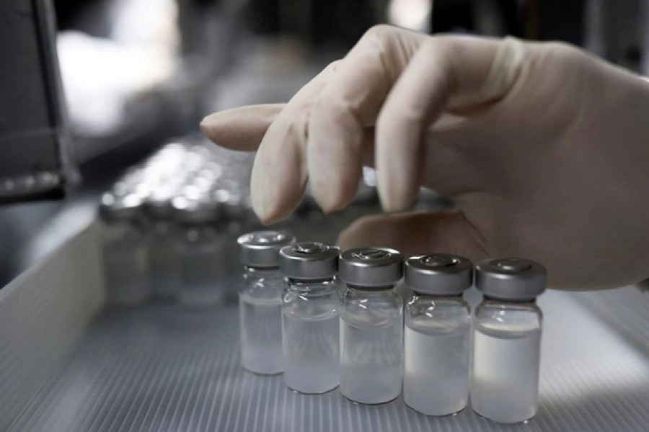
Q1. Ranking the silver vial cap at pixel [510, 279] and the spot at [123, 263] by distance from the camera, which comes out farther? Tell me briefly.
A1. The spot at [123, 263] is further.

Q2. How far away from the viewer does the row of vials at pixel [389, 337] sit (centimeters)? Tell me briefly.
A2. It's 20.4 centimetres away.

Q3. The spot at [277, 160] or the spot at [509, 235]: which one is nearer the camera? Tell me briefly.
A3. Closer: the spot at [277, 160]

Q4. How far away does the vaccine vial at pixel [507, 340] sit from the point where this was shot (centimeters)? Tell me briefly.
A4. About 19.2 centimetres from the camera.

